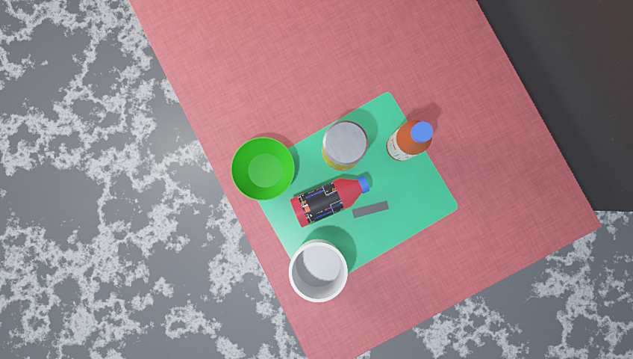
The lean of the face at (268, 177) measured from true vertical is 90 deg.
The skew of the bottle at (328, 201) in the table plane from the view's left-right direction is 23 deg.
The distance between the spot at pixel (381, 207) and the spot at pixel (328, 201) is 115 mm.
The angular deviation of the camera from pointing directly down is 4 deg.
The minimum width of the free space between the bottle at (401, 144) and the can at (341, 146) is 48 mm.
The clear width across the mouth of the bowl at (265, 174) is 110 mm.
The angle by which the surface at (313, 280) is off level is 0 deg.
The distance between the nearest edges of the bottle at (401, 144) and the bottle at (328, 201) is 66 mm.
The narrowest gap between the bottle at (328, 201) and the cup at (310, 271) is 27 mm.
